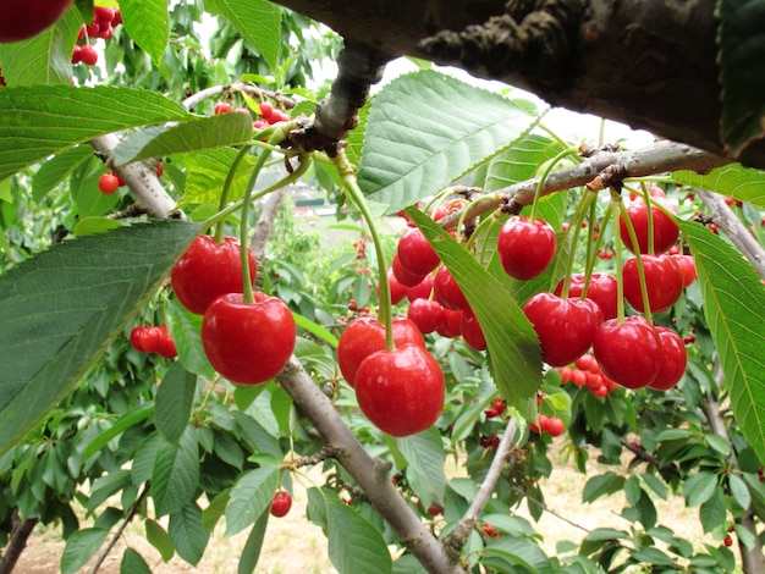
**Question:** Where along the depth axis is the shaded leaf near <433, 136>, counting from the camera, in m? A rough figure will do. Use a full sentence.
**Answer:** The shaded leaf near <433, 136> lies at roughly 0.22 m from the camera.

**Question:** Say which is more distant from the camera: the cherry near <401, 390> or the cluster of cherries near <598, 307>. Use a full sentence.
**Answer:** As for the cherry near <401, 390> and the cluster of cherries near <598, 307>, the farther away is the cluster of cherries.

**Question:** Distance, the cluster of cherries near <598, 307> to the cherry near <401, 390>, in m? A rough figure will do. Use a full sentence.
**Answer:** The estimated distance from the cherry near <401, 390> to the cluster of cherries near <598, 307> is 0.08 m.

**Question:** What's the range from the camera to the green leaf near <493, 319>, in m? A rough figure will do. Use a full sentence.
**Answer:** The green leaf near <493, 319> lies at roughly 0.25 m from the camera.

**Question:** Say the depth of the ripe cherry near <248, 337>. (in m) A rough figure will do. Use a full sentence.
**Answer:** The picture puts the ripe cherry near <248, 337> at a depth of 0.25 m.

**Question:** Less than 0.3 m from the camera: is that where the cherry stem near <374, 235> is?
**Answer:** yes

